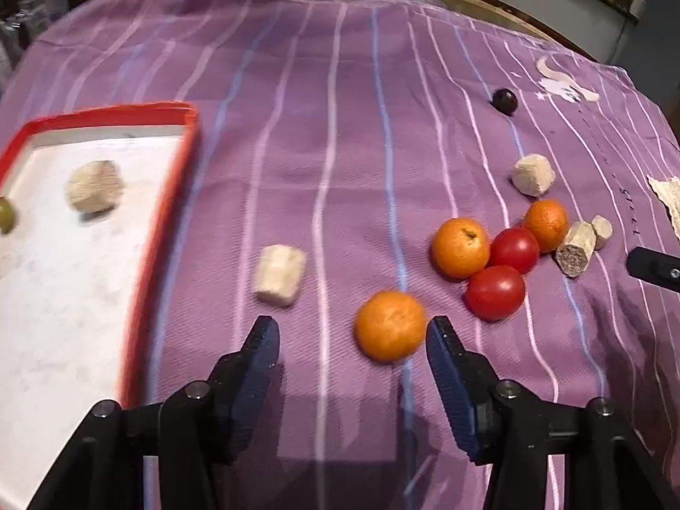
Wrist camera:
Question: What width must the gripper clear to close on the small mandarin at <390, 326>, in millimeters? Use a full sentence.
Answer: The small mandarin at <390, 326> measures 36 mm across.

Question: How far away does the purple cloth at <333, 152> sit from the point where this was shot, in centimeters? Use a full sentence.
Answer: The distance from the camera to the purple cloth at <333, 152> is 22.6 cm.

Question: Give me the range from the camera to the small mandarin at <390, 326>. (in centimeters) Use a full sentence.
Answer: From the lens, the small mandarin at <390, 326> is about 14.7 cm away.

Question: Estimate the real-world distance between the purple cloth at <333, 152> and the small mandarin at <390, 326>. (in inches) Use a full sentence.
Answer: The estimated distance from the small mandarin at <390, 326> to the purple cloth at <333, 152> is 5.1 in.

